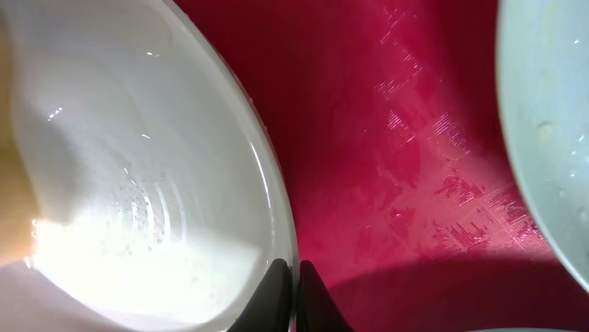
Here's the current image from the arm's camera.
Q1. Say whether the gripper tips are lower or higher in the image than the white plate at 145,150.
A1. lower

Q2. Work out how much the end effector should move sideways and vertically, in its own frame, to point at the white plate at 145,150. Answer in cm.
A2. left by 5.1 cm / up by 3.2 cm

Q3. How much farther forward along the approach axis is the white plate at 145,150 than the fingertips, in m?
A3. 0.024 m

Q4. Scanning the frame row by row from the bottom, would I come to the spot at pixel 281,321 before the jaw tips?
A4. yes

